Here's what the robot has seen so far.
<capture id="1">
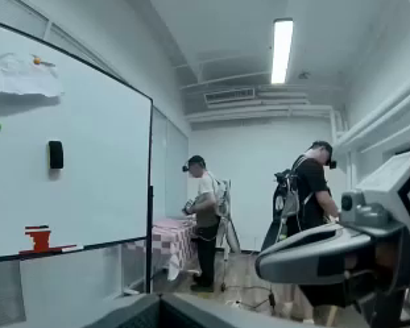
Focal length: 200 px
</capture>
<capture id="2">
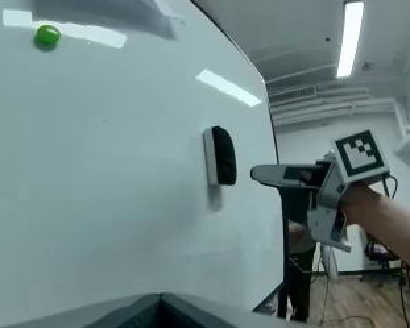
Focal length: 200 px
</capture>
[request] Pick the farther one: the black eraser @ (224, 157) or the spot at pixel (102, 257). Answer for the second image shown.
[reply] From the camera's viewpoint, the farther of the black eraser @ (224, 157) and the spot at pixel (102, 257) is the black eraser @ (224, 157).
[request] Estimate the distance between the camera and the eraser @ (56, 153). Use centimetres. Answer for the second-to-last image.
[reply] The eraser @ (56, 153) is at a depth of 61 centimetres.
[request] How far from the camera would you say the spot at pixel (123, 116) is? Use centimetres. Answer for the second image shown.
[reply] The distance from the camera to the spot at pixel (123, 116) is 24 centimetres.
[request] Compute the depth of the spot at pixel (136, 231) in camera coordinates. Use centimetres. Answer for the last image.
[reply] Along the camera's viewing axis, the spot at pixel (136, 231) is 22 centimetres out.
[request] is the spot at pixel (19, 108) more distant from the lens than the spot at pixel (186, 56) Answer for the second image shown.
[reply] nope
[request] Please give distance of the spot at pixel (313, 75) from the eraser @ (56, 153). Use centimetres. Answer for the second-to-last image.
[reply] The distance separating the spot at pixel (313, 75) and the eraser @ (56, 153) is roughly 443 centimetres.
